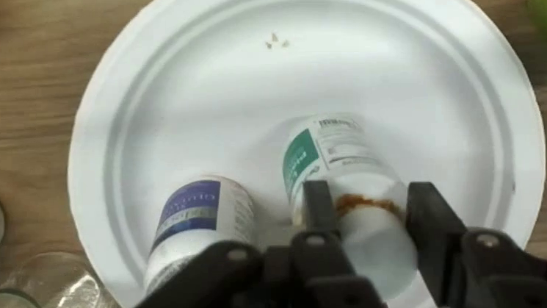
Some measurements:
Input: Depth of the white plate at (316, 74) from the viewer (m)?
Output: 0.250
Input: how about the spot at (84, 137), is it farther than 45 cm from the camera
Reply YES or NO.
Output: NO
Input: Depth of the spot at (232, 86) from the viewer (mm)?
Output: 250
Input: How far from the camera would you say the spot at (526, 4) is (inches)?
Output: 9.5
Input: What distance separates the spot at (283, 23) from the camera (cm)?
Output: 23.9
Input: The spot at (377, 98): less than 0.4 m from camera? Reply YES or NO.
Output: YES
